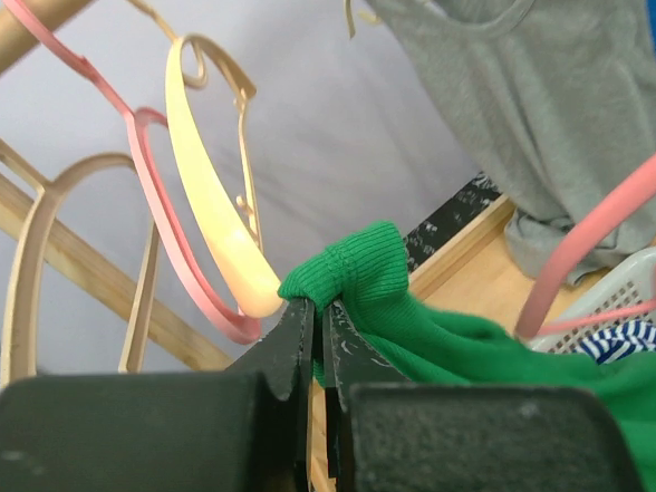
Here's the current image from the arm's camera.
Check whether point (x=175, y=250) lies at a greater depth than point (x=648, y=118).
no
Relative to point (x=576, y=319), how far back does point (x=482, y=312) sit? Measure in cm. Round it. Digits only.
18
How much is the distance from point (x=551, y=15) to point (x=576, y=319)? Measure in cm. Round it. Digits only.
29
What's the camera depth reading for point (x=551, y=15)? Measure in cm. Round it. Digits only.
39
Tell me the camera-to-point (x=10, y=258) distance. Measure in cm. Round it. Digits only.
58
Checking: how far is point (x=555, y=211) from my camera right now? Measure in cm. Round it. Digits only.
55
